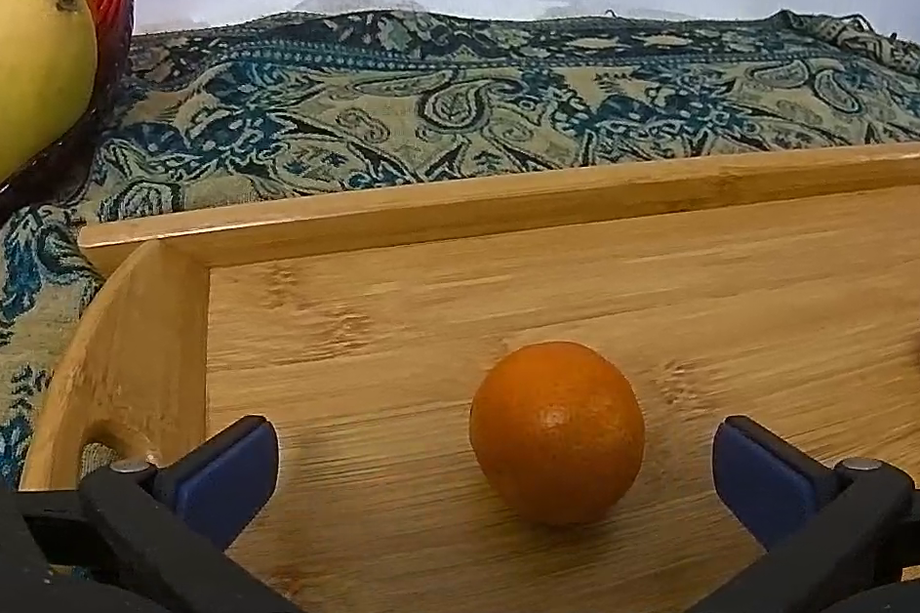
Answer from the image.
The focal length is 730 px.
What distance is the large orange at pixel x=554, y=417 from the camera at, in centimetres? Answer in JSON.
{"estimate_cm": 15.4}

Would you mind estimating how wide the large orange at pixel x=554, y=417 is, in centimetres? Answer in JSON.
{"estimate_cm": 4.2}

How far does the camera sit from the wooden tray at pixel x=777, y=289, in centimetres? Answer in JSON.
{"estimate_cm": 23.9}

